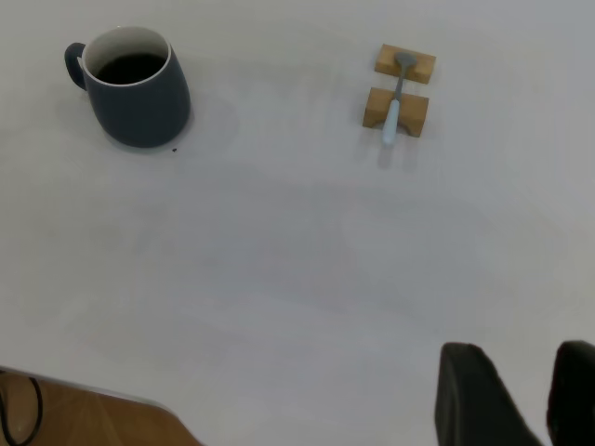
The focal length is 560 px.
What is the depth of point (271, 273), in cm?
50.2
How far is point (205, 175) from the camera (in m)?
0.547
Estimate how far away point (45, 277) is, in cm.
49.3
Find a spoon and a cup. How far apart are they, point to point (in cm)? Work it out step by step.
Spoon: at (393, 110), depth ~ 54.9 cm
Cup: at (140, 103), depth ~ 51.0 cm
Difference in the image plane ~ 23.4 cm
Depth difference = 54.9 - 51.0 = 3.9 cm
Straight-line distance = sqrt(difference in the image plane**2 + depth difference**2) = sqrt(23.4**2 + 3.9**2) = 23.7 cm
